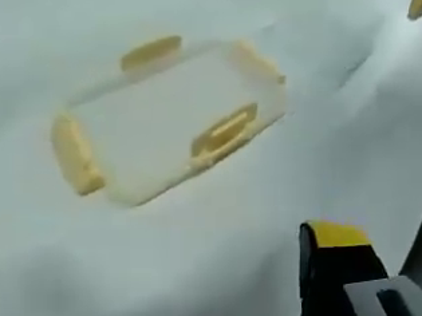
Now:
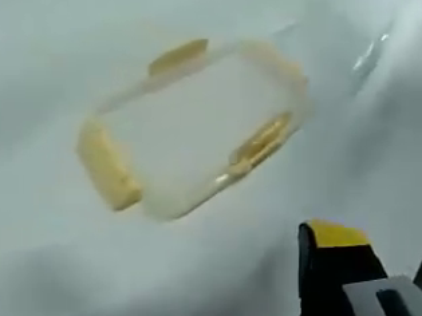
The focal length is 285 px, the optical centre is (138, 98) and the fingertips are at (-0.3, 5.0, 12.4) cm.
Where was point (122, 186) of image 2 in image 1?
[85, 173]
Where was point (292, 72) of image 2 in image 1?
[267, 70]
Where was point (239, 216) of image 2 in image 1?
[200, 207]
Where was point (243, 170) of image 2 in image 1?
[205, 163]
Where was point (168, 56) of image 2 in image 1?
[138, 52]
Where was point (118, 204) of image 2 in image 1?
[82, 189]
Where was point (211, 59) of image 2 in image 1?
[185, 56]
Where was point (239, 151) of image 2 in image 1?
[197, 143]
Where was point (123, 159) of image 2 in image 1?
[89, 149]
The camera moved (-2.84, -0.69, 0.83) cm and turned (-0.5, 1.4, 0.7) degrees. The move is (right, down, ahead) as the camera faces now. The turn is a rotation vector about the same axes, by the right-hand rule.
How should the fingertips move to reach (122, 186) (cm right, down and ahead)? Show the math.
Same point in image 1: (85, 173)
Lens distortion: small
With the camera's turn undone = (85, 173) rotated by (0.5, -1.4, -0.7) degrees = (79, 171)
Shift in x = 79 - 122 = -43 px
Pixels from centre = 79 - 138 = -59 px
Depth = (focal length * move right - pixels from centre * move ahead) / shift = (285 * (-2.84) - (-59) * 0.83) / (-43) = (-809.4 - (-48.97)) / (-43) = -760.43 / (-43) = 17.7 cm
Right of the camera ≈ -1.0 cm
Down from the camera ≈ 5.7 cm
From the fingertips = (right, down, depth) - fingertips = (-1.0, 5.7, 17.7) - (-0.3, 5.0, 12.4) = (-0.7, 0.7, 5.3) cm
Would the fingertips close on that exact spot? no
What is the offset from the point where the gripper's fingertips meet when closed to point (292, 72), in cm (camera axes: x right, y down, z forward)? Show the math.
Same point in image 1: (267, 70)
Lens distortion: too large to triangulate
Depth by eye ≈ 25.3 cm
Right of the camera ≈ 15.4 cm
Down from the camera ≈ -2.5 cm
From the fingertips = (right, down, depth) - fingertips = (15.4, -2.5, 25.3) - (-0.3, 5.0, 12.4) = (15.7, -7.5, 12.9) cm
Would the fingertips close on that exact spot? no
